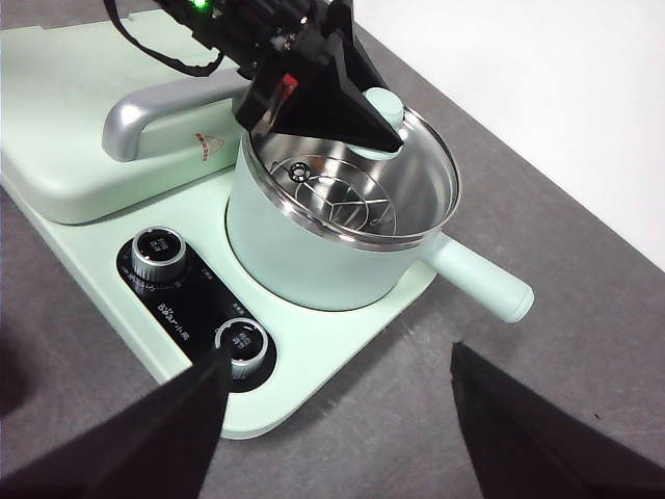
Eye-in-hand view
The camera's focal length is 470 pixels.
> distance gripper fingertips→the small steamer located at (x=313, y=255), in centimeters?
roughly 17.6 cm
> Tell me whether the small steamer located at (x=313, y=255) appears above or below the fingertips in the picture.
above
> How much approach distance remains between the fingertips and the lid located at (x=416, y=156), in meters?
roughly 0.253 m
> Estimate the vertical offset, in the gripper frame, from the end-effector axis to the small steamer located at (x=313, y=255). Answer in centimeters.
down: 3.9 cm
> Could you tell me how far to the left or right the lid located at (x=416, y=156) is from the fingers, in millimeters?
right: 57 mm
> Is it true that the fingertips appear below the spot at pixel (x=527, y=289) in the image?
yes
